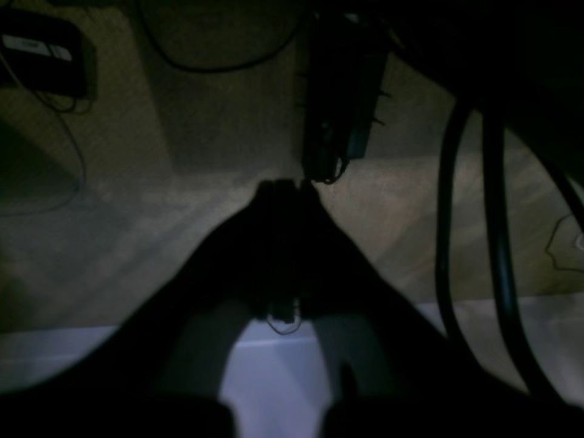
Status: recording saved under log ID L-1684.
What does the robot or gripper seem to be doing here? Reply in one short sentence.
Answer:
It's hard to tell for sure, but the gripper seems to be working around some dark cables.
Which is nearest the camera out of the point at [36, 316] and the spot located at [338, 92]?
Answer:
The spot located at [338, 92] is in front.
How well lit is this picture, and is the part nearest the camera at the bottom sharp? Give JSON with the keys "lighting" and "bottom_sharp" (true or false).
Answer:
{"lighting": "very dim", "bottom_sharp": false}
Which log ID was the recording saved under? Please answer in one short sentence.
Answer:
The recording was saved under log ID L-1684.
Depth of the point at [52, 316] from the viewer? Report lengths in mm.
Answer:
Looks like 1043mm.
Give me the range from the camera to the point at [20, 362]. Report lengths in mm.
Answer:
That's 981mm.
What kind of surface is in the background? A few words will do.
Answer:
A dim, brownish-grey flat surface
